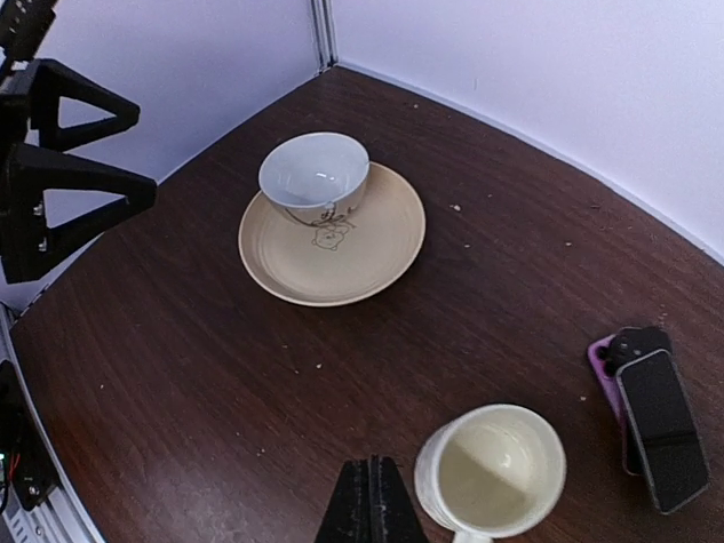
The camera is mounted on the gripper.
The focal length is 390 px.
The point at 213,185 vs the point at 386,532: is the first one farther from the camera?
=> Yes
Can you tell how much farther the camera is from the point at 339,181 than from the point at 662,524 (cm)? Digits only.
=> 20.5
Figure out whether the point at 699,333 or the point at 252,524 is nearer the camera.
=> point at 252,524
